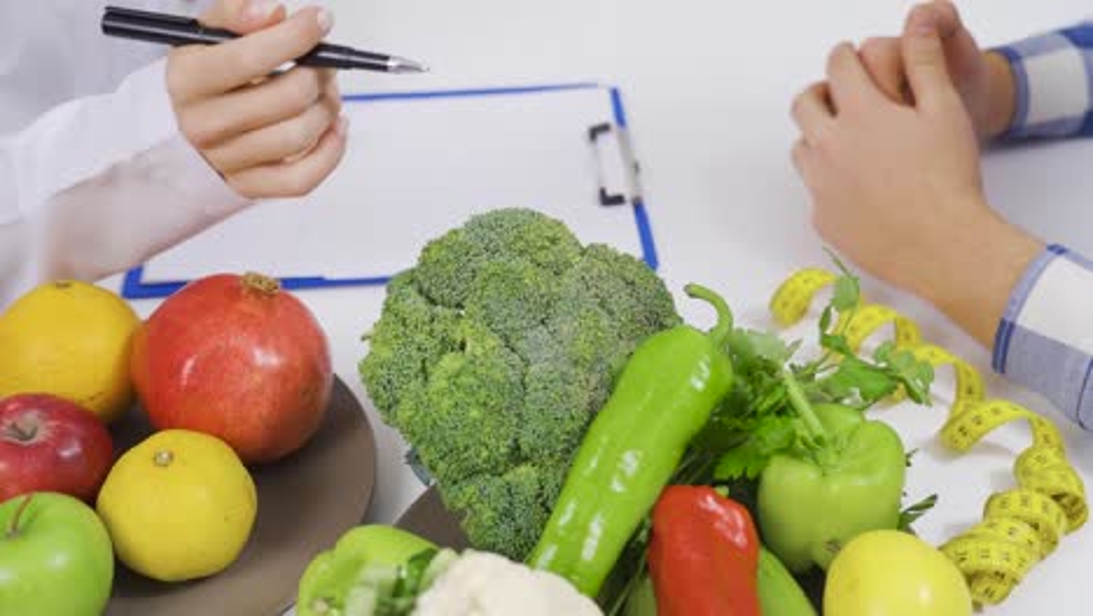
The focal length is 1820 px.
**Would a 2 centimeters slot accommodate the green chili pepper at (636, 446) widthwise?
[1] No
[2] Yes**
1

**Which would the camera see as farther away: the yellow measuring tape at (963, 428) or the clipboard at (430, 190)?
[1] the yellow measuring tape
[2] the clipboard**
2

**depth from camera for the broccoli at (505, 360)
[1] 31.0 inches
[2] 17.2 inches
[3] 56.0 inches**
1

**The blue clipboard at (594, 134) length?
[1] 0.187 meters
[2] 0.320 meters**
2

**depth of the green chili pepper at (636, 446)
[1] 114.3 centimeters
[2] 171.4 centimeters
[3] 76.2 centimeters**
3

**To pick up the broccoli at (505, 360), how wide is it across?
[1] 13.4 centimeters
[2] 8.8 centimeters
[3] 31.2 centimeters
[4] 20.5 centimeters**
1

